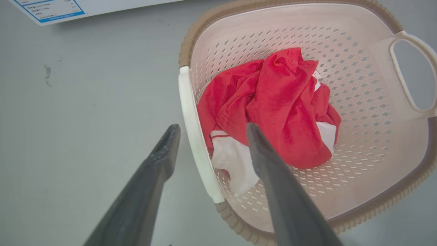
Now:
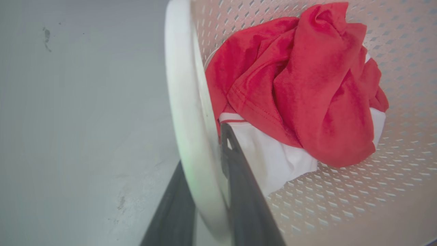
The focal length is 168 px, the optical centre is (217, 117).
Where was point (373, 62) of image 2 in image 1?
[324, 88]
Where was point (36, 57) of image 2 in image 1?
[74, 94]
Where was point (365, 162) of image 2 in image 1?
[326, 164]
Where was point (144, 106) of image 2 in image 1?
[155, 127]
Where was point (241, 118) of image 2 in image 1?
[226, 134]
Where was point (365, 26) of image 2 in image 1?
[316, 61]
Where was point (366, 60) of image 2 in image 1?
[316, 88]
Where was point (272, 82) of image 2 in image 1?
[245, 108]
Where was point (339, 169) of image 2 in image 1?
[305, 170]
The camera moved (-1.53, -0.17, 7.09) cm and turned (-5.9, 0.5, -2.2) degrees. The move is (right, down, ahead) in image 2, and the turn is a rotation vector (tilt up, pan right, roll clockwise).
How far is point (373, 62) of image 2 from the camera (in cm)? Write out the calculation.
In image 1: (324, 88)
Lens distortion: too large to triangulate
Estimated depth ~ 19.6 cm
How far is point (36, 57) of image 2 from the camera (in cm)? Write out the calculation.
In image 1: (74, 94)
Lens distortion: too large to triangulate
Estimated depth ~ 19.7 cm
